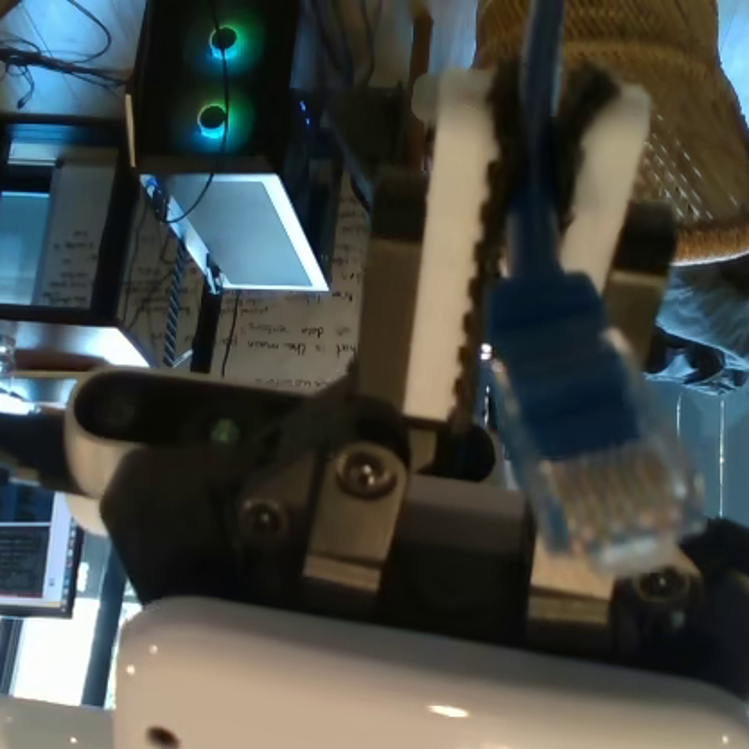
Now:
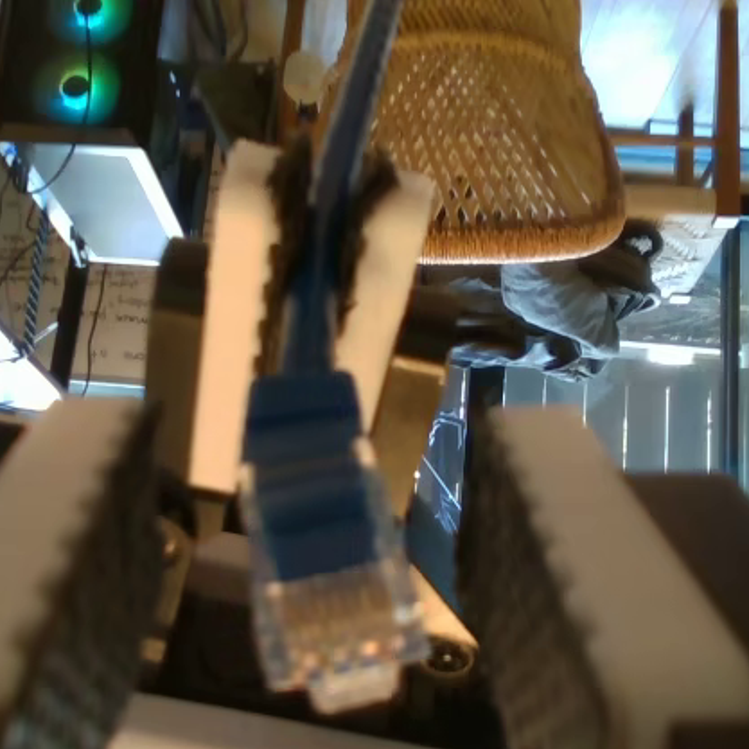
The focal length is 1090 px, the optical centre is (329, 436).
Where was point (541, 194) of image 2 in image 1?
[686, 197]
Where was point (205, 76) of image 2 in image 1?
[334, 104]
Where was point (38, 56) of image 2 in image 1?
[176, 90]
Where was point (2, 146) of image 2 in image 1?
[144, 178]
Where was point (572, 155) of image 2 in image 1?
[716, 157]
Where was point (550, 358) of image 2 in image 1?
[691, 370]
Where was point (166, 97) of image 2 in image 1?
[297, 126]
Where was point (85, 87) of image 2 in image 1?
[222, 117]
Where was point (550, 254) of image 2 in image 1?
[699, 256]
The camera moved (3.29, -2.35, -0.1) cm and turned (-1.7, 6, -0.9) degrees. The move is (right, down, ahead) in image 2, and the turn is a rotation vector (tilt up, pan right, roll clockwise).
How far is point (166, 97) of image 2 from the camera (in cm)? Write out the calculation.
Match in image 1: (297, 126)
Lens distortion: small
Corrected for the turn = (297, 126) rotated by (1.7, -6, 0.9) degrees = (186, 87)
Disparity in x = 186 - 166 = 20 px
Pixels from centre = 186 - 329 = -143 px
Depth = (focal length * move right - pixels from centre * move ahead) / disparity = (1090 * 3.29 - (-143) * (-0.1)) / 20 = (3586.1 - 14.3) / 20 = 3571.8 / 20 = 178.6 cm
